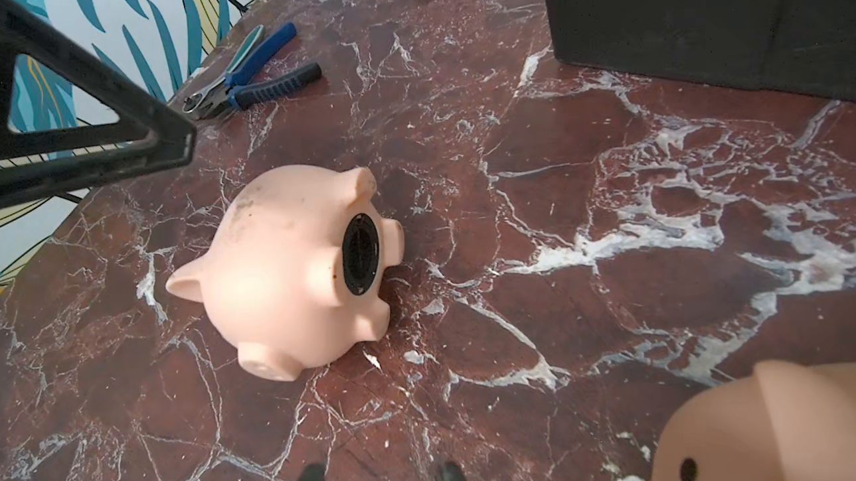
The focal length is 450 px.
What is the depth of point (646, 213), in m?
0.258
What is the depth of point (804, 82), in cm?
24.5
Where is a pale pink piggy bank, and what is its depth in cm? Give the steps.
Pixel: (287, 278)
Edge pixels: (236, 197), (375, 340)
Size in the image = √((375 - 236)² + (340 - 197)²) = 199 px
Actual size ≈ 10.7 cm
Distance = focal length × actual size / size in the image = 450 × 10.7 / 199 = 24.2 cm
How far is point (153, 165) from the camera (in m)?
0.161
